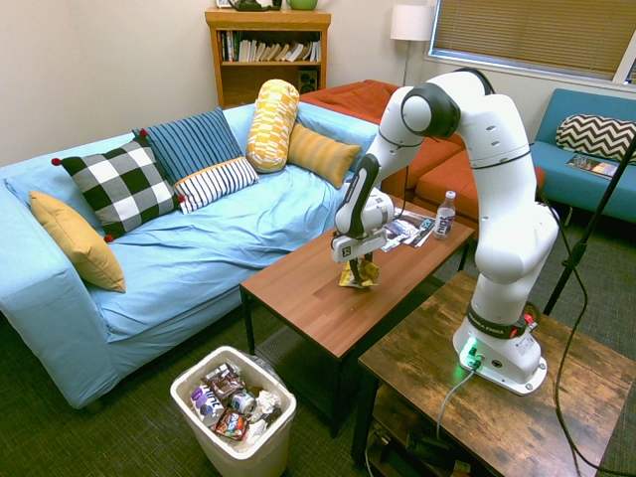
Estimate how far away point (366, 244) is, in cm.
125.8
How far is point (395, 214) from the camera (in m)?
1.121
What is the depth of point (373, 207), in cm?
107.9
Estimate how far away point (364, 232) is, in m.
1.068
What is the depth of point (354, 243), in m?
1.235
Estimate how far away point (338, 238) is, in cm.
120.7
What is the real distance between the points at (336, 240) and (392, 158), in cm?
35.5
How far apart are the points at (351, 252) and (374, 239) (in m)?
0.092
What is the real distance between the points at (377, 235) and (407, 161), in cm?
36.0
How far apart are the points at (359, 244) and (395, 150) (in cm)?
39.3
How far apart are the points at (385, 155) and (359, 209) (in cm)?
15.5
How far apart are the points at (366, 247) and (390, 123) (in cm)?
46.0
